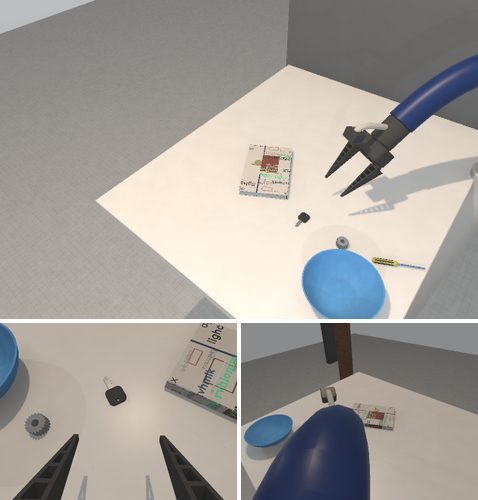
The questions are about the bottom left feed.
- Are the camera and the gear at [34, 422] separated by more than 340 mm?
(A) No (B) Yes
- (A) No
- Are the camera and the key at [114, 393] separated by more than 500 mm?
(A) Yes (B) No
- (B) No
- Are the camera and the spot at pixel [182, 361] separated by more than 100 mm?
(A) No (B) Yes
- (B) Yes
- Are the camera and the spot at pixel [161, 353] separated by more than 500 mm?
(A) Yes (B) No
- (B) No
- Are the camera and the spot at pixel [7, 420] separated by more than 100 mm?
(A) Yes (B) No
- (A) Yes
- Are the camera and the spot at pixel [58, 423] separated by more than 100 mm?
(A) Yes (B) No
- (A) Yes
